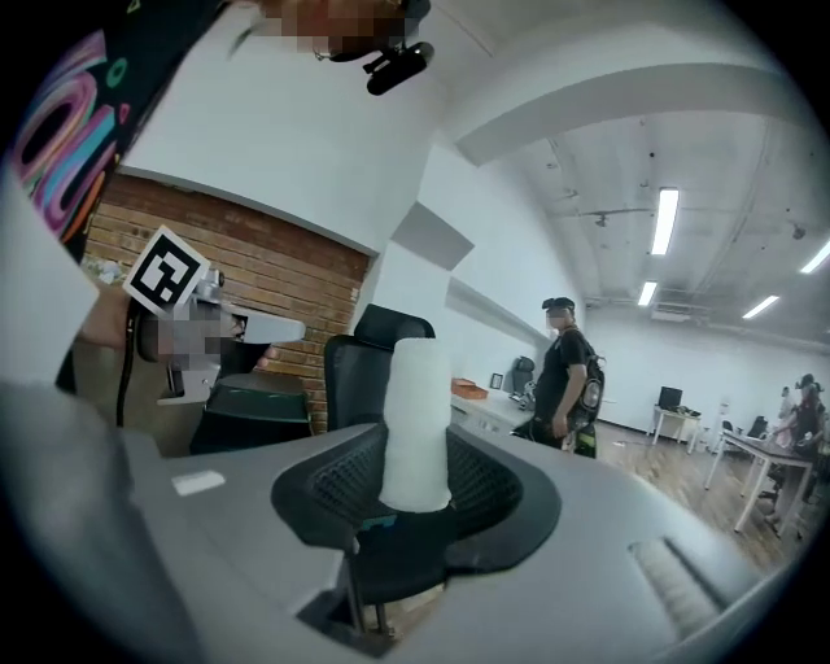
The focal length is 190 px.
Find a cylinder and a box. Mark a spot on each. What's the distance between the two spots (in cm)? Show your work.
Cylinder: pixel (418, 416), depth ≈ 10.2 cm
Box: pixel (254, 405), depth ≈ 37.5 cm
Offset across the image ≈ 41.9 cm
Depth offset = 37.5 − 10.2 = 27.3 cm
Distance = √(offset across the image² + depth offset²) = √(41.9² + 27.3²) = 50.0 cm
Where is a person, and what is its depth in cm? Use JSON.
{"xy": [567, 378], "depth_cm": 97.5}
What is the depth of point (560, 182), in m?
1.55
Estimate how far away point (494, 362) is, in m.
1.84
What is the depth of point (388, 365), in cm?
80.6
